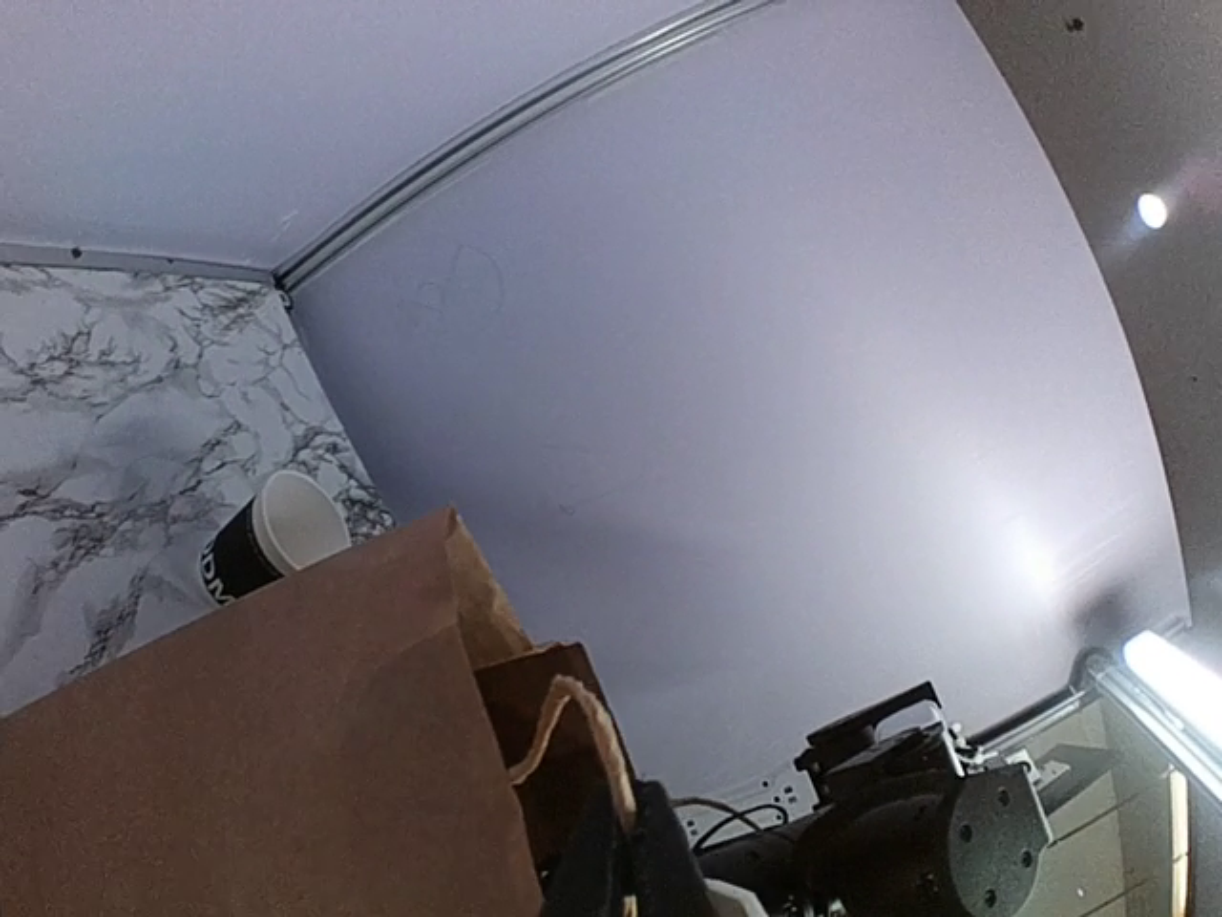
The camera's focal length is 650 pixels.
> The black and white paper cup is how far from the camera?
415 millimeters.
